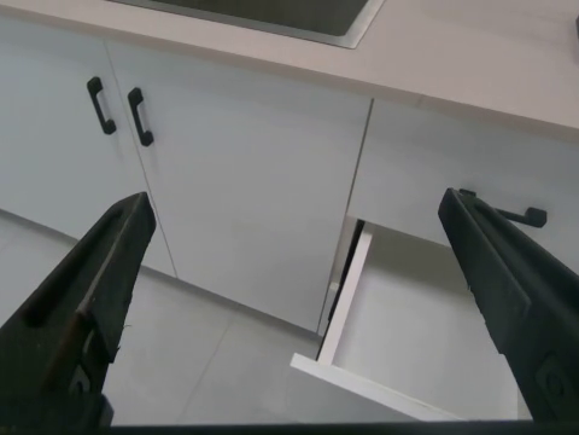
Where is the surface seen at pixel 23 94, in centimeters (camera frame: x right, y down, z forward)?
(-46.9, -21.6, 66.2)

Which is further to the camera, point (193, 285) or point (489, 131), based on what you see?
point (193, 285)

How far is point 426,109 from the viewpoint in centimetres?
42.8

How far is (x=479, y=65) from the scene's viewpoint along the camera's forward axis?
1.582 ft

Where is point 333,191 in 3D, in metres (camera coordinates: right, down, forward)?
(0.061, -0.038, 0.579)

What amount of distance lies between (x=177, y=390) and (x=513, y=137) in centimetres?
83.5

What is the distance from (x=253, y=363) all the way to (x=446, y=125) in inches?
28.32

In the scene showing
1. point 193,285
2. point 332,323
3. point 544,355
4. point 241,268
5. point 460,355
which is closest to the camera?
point 544,355

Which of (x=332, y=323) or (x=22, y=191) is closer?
(x=332, y=323)

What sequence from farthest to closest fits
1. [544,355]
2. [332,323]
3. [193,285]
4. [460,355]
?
[193,285] → [460,355] → [332,323] → [544,355]

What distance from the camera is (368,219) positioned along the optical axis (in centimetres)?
59.6

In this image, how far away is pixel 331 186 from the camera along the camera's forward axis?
0.57 metres

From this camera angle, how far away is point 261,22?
1.658ft

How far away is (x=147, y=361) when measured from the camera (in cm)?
92.7

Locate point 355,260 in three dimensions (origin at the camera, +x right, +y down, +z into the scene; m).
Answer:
(0.095, 0.063, 0.595)

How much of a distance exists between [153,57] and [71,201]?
0.51 metres

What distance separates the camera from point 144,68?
0.53 m

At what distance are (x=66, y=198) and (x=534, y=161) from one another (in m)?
0.89

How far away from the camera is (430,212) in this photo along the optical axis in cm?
54.7

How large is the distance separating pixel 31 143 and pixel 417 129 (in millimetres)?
730

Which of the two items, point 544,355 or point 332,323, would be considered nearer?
point 544,355

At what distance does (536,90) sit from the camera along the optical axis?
44.5cm

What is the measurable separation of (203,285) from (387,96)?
0.67 meters
